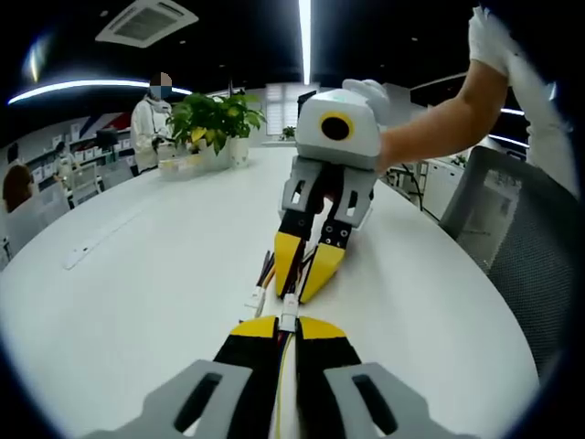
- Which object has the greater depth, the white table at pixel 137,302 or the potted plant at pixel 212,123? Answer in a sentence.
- The farther one is the potted plant.
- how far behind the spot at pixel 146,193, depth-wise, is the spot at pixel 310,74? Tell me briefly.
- Around 3431 millimetres, I think.
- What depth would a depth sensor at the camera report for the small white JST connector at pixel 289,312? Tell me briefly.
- Depth: 124 millimetres.
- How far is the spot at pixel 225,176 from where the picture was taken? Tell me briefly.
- 566 millimetres from the camera.
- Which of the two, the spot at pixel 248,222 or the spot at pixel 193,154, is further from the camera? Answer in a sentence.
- I'd go with the spot at pixel 193,154.
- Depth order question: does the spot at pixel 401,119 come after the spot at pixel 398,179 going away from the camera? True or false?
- True.
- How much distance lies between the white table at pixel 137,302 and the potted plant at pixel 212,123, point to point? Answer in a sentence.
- I get 601 millimetres.
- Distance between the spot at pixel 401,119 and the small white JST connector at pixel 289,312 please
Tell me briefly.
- ~5543 millimetres
